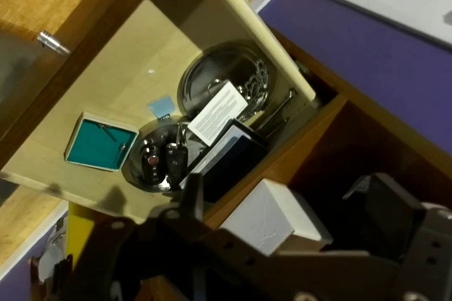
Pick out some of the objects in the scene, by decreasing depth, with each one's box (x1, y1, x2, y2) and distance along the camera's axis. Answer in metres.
1. yellow object: [66, 203, 108, 266], 0.694 m
2. black car key: [141, 145, 165, 185], 0.442 m
3. silver chain: [239, 60, 269, 102], 0.440 m
4. black car key: [165, 124, 188, 187], 0.436 m
5. round metal tray: [122, 116, 188, 192], 0.422 m
6. blue paper piece: [147, 95, 175, 119], 0.411 m
7. round metal tray: [178, 42, 276, 122], 0.408 m
8. small teal-lined box: [64, 112, 139, 171], 0.408 m
9. white box: [64, 112, 139, 171], 0.391 m
10. white box: [221, 179, 333, 256], 0.358 m

